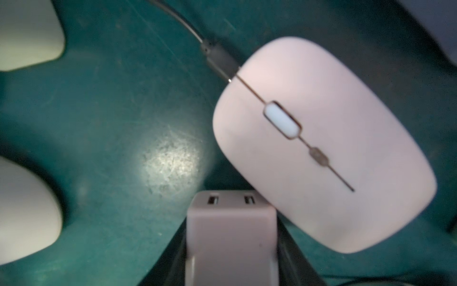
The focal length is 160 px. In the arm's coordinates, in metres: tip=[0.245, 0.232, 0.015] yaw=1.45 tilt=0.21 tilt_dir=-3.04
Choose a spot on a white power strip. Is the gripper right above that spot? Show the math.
White power strip: at (232, 227)
Spot straight below the gripper: (228, 228)
Gap right in the image ≈ 0.003 m
Gap up in the image ≈ 0.019 m
Image right, in the arm's axes = (cos(yaw), sin(yaw)) = (cos(1.45), sin(1.45)) = (0.121, 0.993)
Image up, in the arm's axes = (-sin(yaw), cos(yaw)) = (-0.993, 0.121)
Move = gap right × image right + gap up × image up = 0.003 × (0.121, 0.993) + 0.019 × (-0.993, 0.121) = (-0.019, 0.005) m
Target = tip + move = (0.245, 0.232) + (-0.019, 0.005) = (0.226, 0.237) m
Distance to move = √((-0.019)² + 0.005²) = 0.01965 m
Lined up (within 0.02 m)? 0.01965 < 0.02, so yes
